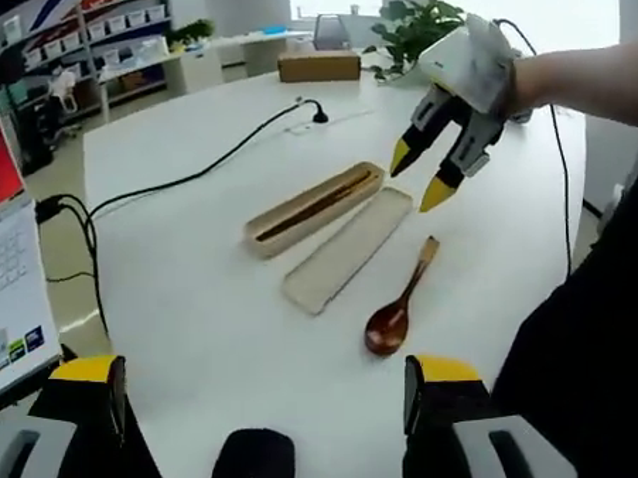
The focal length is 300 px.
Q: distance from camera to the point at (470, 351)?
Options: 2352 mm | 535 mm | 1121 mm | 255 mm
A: 255 mm
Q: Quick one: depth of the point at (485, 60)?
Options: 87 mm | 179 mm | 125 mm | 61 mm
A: 179 mm
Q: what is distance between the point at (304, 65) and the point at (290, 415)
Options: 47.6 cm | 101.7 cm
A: 101.7 cm
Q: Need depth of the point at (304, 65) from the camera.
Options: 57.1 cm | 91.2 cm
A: 91.2 cm
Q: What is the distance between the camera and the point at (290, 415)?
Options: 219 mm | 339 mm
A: 219 mm
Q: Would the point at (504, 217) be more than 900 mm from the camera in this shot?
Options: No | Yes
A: No
